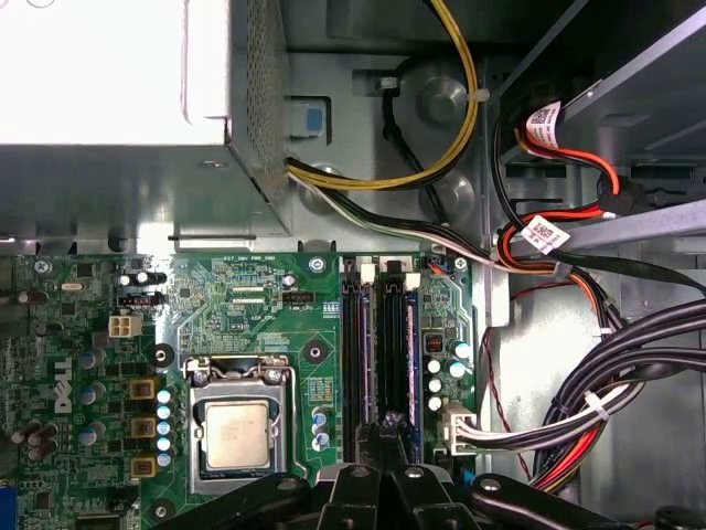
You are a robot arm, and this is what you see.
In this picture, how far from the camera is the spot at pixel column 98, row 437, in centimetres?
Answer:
20.7 centimetres
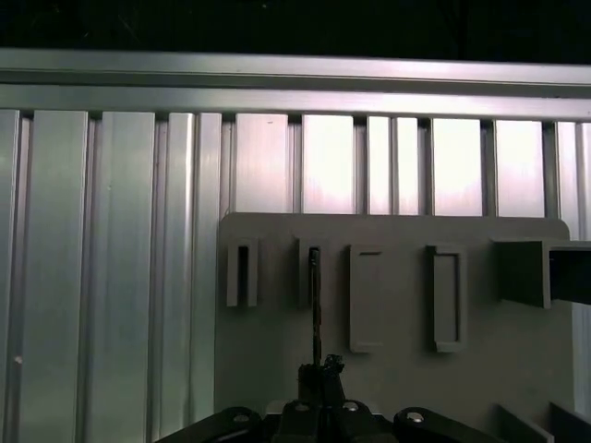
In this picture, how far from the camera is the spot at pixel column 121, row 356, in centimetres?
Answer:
20.7 centimetres
